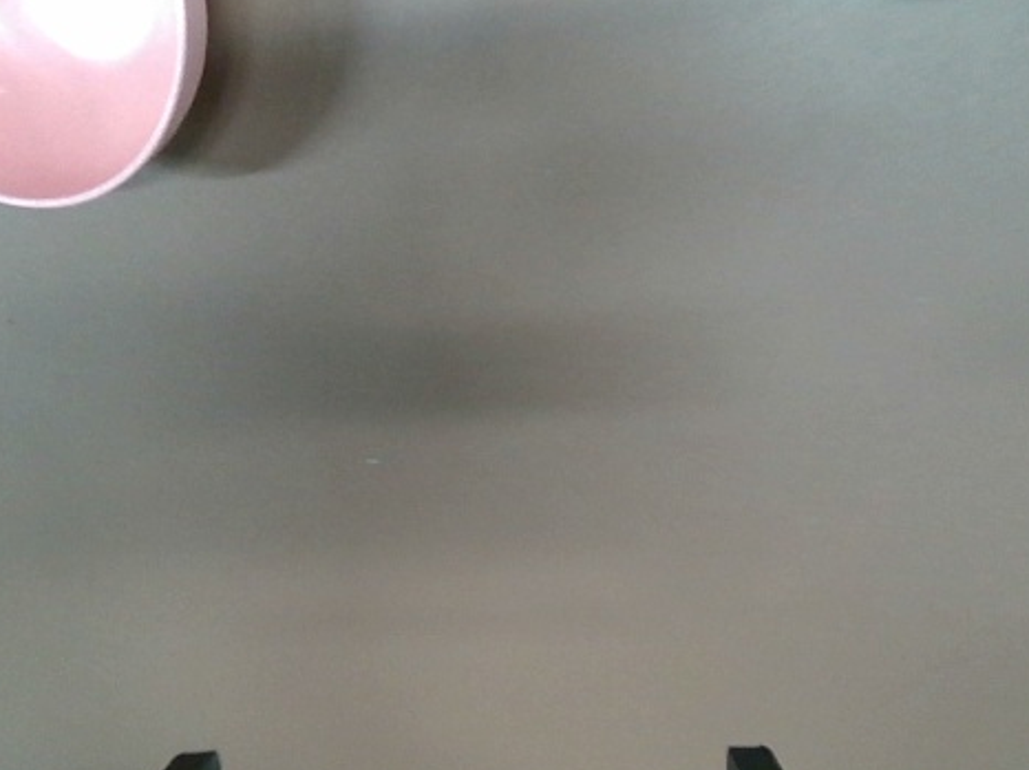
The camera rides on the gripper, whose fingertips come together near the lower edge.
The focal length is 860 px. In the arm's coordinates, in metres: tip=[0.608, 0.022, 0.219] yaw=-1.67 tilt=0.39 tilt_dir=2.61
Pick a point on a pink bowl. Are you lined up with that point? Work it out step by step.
Pink bowl: at (14, 38)
Where the gripper would land: (592, 353)
Gap right in the picture ≈ -0.218 m
Gap up in the picture ≈ 0.123 m
Picture right, in the arm's axes = (cos(yaw), sin(yaw)) = (cos(-1.67), sin(-1.67)) = (-0.099, -0.995)
Picture up, in the arm's axes = (-sin(yaw), cos(yaw)) = (0.995, -0.099)
Move = gap right × picture right + gap up × picture up = -0.218 × (-0.099, -0.995) + 0.123 × (0.995, -0.099) = (0.144, 0.205) m
Goal = tip + move = (0.608, 0.022) + (0.144, 0.205) = (0.752, 0.227) m
Length of the move = √(0.144² + 0.205²) = 0.251 m
Lined up (within 0.02 m)? 0.251 ≥ 0.02, so no
